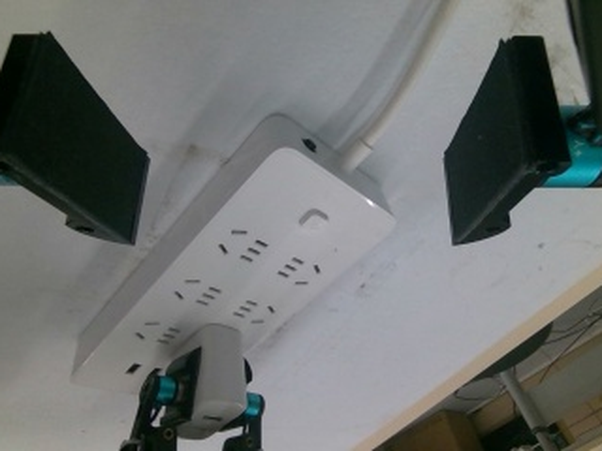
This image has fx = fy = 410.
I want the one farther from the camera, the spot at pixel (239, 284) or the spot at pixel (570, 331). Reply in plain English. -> The spot at pixel (570, 331) is the more distant one.
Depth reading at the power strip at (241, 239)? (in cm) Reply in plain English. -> Looks like 20.9 cm.
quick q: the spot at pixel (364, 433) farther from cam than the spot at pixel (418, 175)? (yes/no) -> yes
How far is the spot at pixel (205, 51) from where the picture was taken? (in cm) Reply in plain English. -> Roughly 16.9 cm.
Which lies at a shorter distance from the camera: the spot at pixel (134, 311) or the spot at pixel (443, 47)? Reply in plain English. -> The spot at pixel (443, 47), I think.
